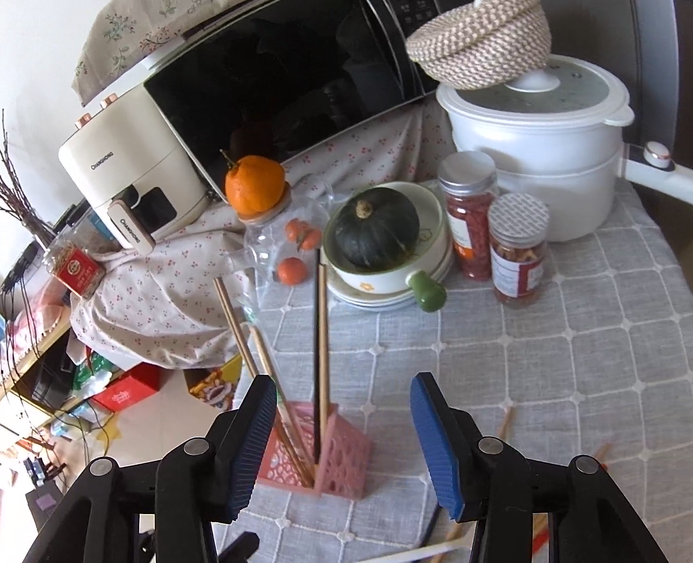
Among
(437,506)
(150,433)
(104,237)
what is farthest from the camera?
(150,433)

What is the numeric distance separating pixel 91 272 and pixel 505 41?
814mm

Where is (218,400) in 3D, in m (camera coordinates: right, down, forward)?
(-0.324, 0.299, 0.744)

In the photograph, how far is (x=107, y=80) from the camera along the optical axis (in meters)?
0.277

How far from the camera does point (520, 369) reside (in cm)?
29.4

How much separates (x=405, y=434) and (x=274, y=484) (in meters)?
0.143

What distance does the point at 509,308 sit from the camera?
1.116 feet

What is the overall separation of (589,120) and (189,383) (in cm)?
87.7

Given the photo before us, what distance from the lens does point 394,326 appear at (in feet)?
1.250

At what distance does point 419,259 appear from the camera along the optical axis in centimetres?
33.8

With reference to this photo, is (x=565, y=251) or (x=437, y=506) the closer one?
(x=437, y=506)

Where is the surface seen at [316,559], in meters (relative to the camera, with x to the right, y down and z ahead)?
(-0.029, 0.276, 0.238)

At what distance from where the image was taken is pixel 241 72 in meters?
0.388

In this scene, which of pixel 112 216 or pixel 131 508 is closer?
pixel 131 508

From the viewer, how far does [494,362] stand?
0.310 m

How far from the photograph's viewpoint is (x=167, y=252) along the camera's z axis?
55.5 cm

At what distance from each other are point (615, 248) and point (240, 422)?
0.449 m

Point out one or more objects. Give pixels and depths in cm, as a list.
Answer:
- holder (329, 457): 22.7 cm
- white pot (538, 140): 25.5 cm
- microwave (289, 81): 42.3 cm
- green squash (375, 230): 35.1 cm
